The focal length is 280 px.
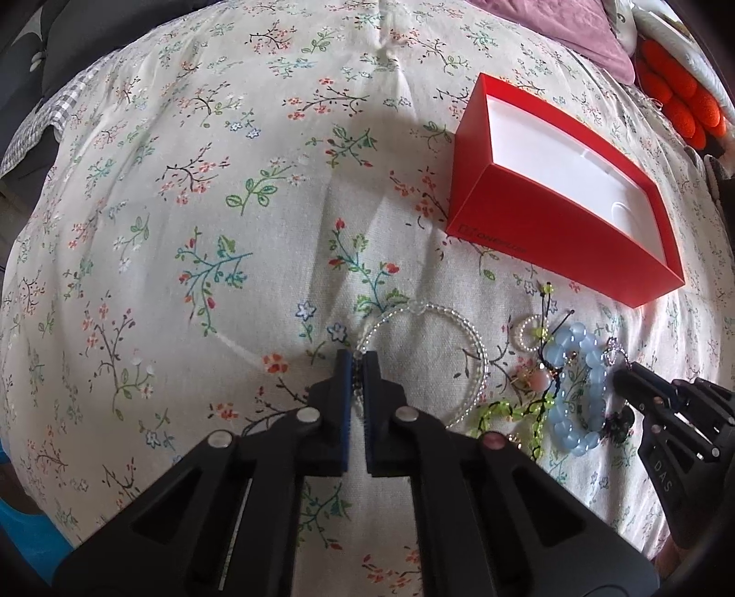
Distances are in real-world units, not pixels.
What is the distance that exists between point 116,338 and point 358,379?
0.449 ft

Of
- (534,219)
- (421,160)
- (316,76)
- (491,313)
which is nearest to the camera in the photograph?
(534,219)

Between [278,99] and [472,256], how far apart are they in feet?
0.572

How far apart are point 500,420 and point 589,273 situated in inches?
3.99

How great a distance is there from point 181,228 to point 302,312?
0.290ft

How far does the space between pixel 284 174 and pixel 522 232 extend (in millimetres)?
131

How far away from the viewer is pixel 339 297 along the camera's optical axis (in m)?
0.128

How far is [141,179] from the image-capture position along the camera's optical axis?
15.2 centimetres

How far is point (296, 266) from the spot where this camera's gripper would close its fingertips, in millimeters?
53

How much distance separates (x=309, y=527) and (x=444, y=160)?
218 millimetres

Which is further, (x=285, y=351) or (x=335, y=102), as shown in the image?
(x=335, y=102)

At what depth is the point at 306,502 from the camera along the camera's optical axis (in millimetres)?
99

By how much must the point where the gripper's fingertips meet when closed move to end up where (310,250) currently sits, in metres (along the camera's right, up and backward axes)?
(-0.021, 0.053, -0.003)

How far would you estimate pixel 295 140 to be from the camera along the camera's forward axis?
15.8 centimetres

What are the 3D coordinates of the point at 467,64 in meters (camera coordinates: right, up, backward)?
(0.110, 0.219, -0.195)

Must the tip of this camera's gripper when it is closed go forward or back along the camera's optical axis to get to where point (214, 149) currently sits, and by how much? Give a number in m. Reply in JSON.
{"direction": "forward", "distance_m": 0.026}

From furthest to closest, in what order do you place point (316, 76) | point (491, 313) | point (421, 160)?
point (316, 76) → point (421, 160) → point (491, 313)

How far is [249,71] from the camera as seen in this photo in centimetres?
18.7

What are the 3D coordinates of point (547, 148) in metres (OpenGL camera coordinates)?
(0.118, 0.086, -0.128)

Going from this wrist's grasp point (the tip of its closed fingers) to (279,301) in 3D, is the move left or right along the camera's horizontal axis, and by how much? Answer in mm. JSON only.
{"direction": "left", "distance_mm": 34}

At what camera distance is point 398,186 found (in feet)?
0.492

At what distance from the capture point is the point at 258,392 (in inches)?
4.46

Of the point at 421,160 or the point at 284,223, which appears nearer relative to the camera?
the point at 284,223

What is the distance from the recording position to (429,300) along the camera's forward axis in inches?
5.22

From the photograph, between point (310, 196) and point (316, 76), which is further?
point (316, 76)

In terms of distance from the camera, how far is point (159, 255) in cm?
13.3

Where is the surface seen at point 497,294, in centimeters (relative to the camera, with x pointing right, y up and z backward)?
(7.4, -0.3, -13.5)
